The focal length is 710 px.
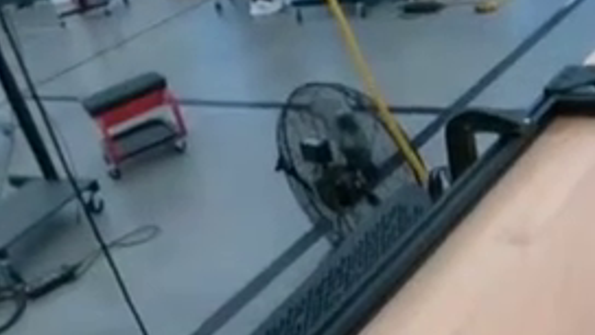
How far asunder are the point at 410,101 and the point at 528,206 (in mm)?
2651

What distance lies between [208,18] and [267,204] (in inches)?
122.17

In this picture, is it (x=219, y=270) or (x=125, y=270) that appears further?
(x=125, y=270)

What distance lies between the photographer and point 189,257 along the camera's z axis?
8.043 ft

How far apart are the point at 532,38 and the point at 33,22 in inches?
169.03

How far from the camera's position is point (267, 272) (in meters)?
2.233

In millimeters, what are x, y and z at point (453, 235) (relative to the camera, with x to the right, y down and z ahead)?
(126, 56, 585)

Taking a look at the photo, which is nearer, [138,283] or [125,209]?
[138,283]

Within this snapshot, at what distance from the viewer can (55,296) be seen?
2.435m

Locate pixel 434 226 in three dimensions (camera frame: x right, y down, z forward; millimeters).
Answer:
(109, 49, 579)

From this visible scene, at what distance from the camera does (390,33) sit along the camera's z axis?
13.640 feet

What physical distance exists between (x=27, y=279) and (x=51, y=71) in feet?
8.999

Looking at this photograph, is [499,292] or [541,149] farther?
[541,149]

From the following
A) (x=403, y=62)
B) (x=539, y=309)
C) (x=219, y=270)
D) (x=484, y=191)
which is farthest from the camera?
(x=403, y=62)

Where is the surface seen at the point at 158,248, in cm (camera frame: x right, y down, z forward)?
(-51.6, 29.9, 257.4)

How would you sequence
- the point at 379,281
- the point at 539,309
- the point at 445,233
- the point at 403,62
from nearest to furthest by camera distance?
the point at 539,309 < the point at 379,281 < the point at 445,233 < the point at 403,62

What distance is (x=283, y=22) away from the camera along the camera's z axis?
493.3 centimetres

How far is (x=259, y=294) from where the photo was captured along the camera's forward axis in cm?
214.0

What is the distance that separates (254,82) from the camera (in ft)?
13.094

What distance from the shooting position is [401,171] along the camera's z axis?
1949mm

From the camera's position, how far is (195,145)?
11.150ft

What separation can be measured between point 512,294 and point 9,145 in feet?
11.826

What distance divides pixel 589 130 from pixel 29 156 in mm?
3287
